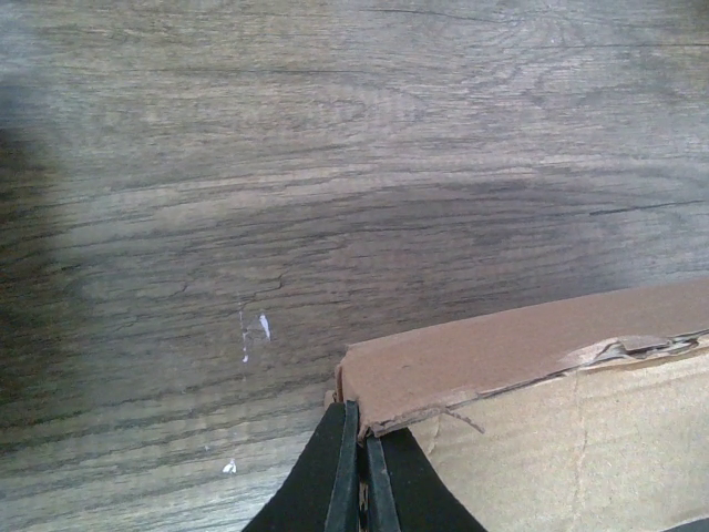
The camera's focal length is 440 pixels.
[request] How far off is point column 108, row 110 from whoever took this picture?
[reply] 0.224 metres
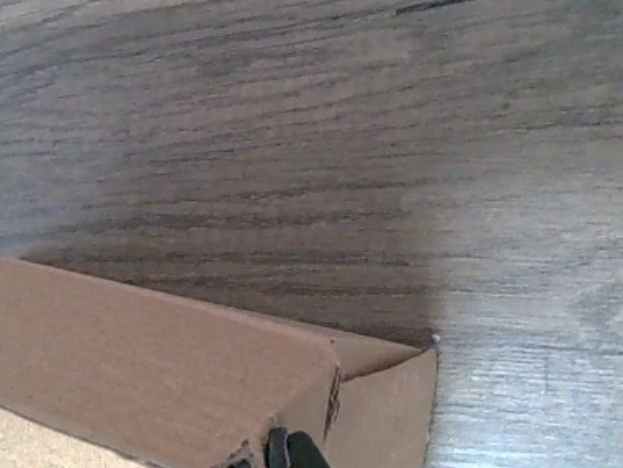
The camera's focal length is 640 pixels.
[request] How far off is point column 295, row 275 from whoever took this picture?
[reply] 0.220 metres
